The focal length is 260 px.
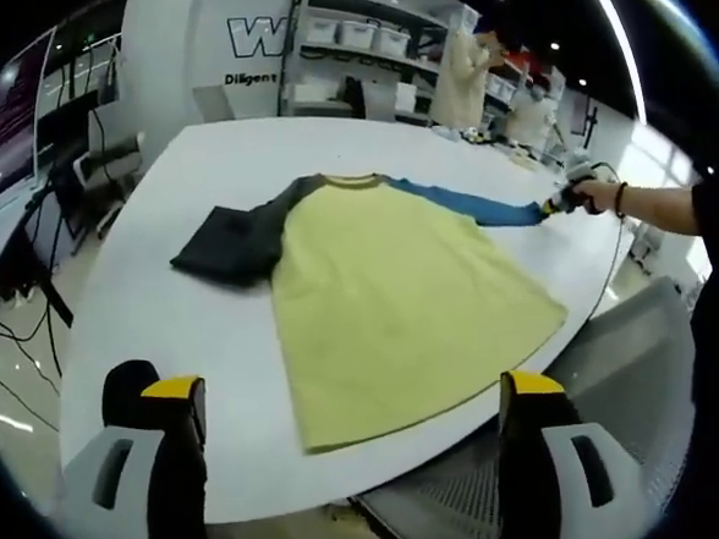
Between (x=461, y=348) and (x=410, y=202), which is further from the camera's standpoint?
(x=410, y=202)

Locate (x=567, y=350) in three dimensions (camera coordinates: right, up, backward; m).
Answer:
(0.282, -0.111, -0.253)

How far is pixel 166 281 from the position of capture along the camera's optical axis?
23.4cm

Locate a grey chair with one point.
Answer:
(616, 373)

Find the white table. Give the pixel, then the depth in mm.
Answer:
(176, 325), 199 mm

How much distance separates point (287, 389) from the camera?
0.18 m

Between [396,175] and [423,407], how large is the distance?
498 mm

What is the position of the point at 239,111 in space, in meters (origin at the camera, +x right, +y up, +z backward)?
(-1.190, 1.562, -2.023)

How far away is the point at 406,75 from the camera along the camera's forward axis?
2467 mm

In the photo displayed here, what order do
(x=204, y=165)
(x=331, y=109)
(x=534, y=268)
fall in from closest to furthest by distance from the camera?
(x=534, y=268)
(x=204, y=165)
(x=331, y=109)

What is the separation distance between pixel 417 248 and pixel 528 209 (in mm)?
426

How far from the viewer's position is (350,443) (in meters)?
0.16

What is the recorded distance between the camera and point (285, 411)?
16.9cm

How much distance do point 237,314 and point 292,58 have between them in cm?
212.2

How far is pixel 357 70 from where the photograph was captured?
2.24m

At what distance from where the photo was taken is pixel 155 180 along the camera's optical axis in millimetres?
409

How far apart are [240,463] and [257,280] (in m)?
0.18

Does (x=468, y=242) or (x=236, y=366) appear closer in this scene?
(x=236, y=366)

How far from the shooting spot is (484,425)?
17.6 cm
